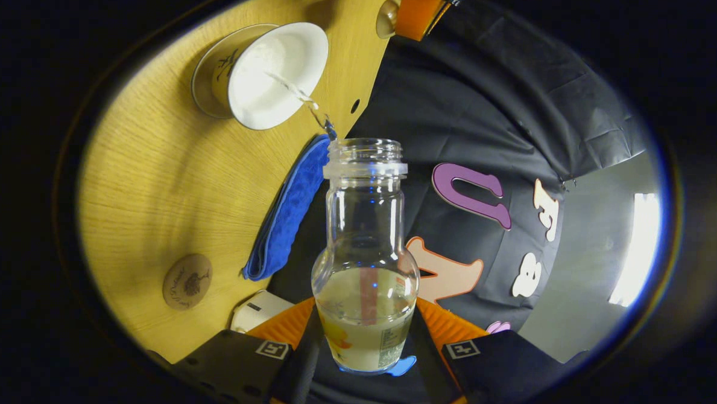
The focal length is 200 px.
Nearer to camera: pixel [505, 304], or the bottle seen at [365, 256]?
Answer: The bottle seen at [365, 256].
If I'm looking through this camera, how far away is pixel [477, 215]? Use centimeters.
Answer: 61.8 cm.
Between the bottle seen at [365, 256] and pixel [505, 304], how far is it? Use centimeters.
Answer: 93.2 cm.
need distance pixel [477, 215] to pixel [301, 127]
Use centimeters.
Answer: 65.9 cm.
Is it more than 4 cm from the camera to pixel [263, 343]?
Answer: Yes.
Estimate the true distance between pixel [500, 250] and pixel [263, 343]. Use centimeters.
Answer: 83.0 cm.
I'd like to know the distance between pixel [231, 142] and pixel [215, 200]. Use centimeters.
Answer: 7.9 cm.
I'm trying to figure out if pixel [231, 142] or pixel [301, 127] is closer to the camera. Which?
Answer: Pixel [231, 142].
